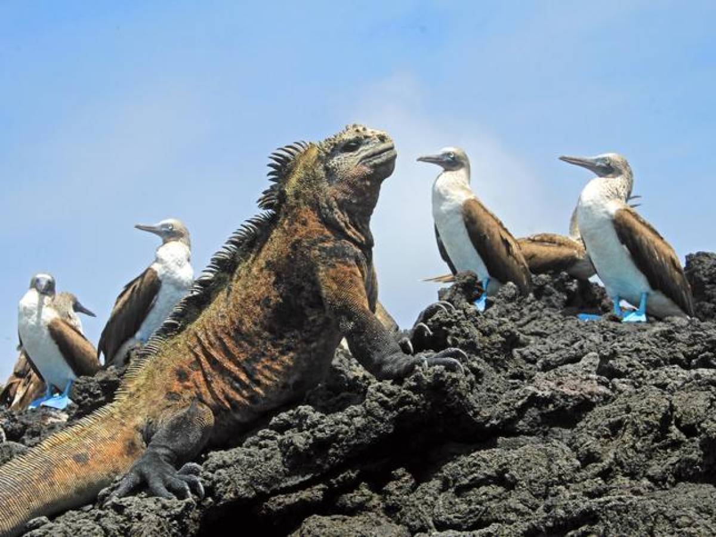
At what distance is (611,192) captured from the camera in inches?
661

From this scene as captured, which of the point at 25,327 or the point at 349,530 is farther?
the point at 25,327

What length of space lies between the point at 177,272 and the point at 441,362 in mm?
9143

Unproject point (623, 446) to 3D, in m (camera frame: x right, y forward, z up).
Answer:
(1.45, 8.36, -0.98)

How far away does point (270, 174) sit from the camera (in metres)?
10.3

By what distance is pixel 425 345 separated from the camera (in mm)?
9859

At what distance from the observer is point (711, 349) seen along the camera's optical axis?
31.6 feet

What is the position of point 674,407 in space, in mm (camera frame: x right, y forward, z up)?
(1744, 8406, -768)

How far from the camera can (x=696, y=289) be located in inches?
625

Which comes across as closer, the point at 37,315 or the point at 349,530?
the point at 349,530

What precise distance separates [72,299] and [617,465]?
1429 cm

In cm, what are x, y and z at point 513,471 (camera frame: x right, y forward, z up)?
(84, 821, -109)

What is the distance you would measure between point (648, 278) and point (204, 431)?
7.74 m

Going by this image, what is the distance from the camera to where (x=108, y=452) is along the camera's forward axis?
936 cm

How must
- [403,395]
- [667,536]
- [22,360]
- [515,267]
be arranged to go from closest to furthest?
[667,536]
[403,395]
[515,267]
[22,360]

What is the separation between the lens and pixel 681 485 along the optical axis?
7961mm

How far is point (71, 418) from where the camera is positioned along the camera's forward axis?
10.9m

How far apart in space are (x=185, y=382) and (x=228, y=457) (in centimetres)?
96

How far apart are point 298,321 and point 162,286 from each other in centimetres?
796

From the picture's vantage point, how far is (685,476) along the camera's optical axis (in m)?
8.04

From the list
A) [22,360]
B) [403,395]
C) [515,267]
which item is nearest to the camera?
[403,395]

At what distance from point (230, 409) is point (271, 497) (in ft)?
3.85
